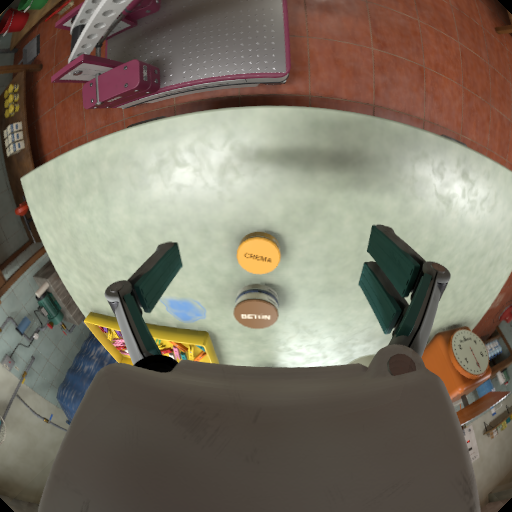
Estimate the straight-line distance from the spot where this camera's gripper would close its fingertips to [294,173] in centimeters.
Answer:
16.0

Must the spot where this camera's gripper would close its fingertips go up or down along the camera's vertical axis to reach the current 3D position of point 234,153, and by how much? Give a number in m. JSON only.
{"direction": "up", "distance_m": 0.125}

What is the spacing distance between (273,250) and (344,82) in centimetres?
99.1

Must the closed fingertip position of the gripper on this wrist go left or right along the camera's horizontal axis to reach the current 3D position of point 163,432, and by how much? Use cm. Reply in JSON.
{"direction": "left", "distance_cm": 2.6}

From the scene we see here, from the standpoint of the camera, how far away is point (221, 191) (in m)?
0.268

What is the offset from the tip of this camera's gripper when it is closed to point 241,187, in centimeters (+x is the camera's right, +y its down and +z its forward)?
(-2.9, -8.8, 13.4)

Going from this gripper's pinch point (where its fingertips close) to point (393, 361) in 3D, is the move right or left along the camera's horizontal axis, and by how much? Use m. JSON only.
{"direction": "right", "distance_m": 0.021}

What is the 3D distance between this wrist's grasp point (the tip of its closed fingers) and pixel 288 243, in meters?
0.180

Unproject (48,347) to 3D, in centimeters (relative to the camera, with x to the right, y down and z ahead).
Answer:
(-214.6, 94.6, 129.0)

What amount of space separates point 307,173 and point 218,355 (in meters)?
0.471

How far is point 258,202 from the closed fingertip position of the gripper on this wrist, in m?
0.160

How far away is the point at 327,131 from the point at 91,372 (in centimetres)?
227.9

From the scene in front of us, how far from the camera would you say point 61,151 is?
2.998 feet

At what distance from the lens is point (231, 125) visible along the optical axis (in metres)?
0.219

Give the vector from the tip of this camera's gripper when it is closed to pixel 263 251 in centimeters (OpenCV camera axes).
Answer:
(0.0, -0.6, 15.8)

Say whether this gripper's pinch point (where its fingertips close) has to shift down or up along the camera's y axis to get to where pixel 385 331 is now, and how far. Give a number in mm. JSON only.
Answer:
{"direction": "down", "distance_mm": 41}

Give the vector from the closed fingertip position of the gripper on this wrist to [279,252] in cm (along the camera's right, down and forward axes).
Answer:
(2.2, -0.4, 15.9)

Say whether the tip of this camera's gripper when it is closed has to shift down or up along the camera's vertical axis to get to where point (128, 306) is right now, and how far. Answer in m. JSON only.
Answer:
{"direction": "down", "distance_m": 0.022}

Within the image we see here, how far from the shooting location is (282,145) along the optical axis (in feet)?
0.753

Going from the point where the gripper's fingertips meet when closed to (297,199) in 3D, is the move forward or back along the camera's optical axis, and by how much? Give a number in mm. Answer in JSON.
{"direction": "forward", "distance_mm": 137}
